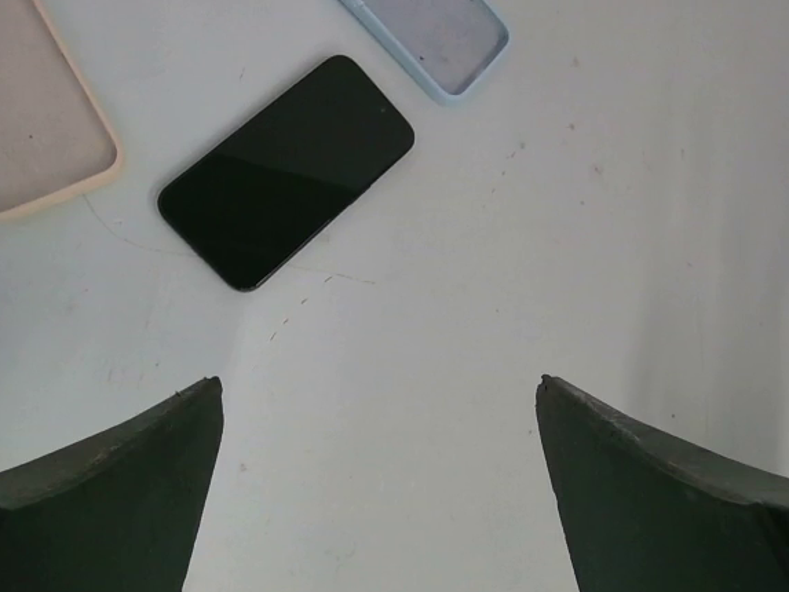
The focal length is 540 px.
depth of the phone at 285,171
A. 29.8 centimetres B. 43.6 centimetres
A. 29.8 centimetres
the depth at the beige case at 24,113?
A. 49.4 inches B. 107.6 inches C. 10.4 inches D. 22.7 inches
C. 10.4 inches
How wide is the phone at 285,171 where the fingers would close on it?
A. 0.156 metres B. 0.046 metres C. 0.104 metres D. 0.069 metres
D. 0.069 metres
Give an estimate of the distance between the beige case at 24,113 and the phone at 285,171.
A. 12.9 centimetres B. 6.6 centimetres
A. 12.9 centimetres
